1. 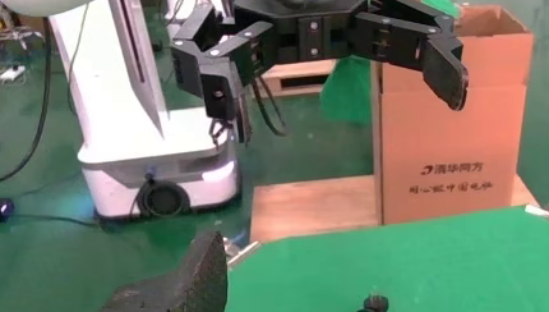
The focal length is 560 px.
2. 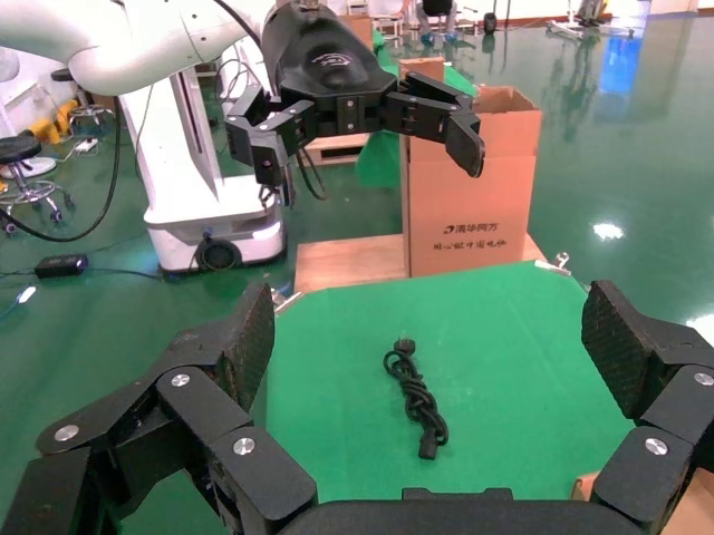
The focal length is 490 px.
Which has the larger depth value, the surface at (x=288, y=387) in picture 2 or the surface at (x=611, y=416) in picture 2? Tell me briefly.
The surface at (x=288, y=387) in picture 2, I'd say.
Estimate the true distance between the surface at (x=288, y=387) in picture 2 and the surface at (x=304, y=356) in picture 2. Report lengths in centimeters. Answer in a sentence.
They're about 6.8 cm apart.
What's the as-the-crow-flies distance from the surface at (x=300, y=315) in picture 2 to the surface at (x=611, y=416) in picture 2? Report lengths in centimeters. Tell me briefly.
Around 52.6 cm.
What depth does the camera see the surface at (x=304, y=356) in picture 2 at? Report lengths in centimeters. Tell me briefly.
79.5 cm, roughly.
